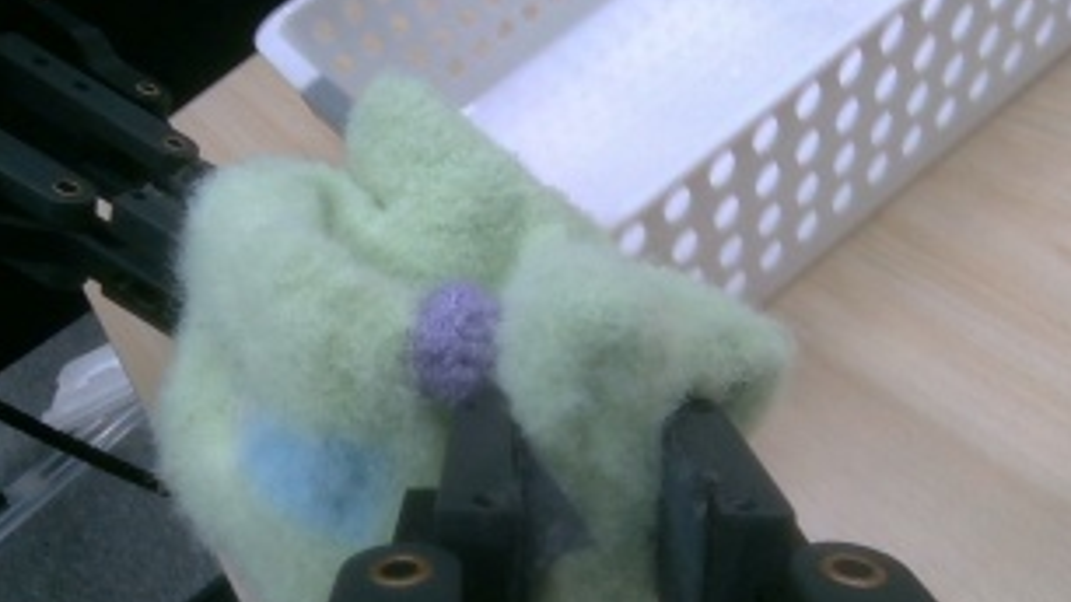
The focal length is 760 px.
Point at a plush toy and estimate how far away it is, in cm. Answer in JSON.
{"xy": [400, 281], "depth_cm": 9.8}
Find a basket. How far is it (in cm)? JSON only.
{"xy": [715, 85], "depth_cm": 31.5}
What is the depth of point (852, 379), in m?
0.23
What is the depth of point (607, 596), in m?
0.09
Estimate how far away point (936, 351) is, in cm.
22.1
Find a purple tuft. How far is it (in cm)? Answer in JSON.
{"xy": [453, 341], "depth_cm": 9.1}
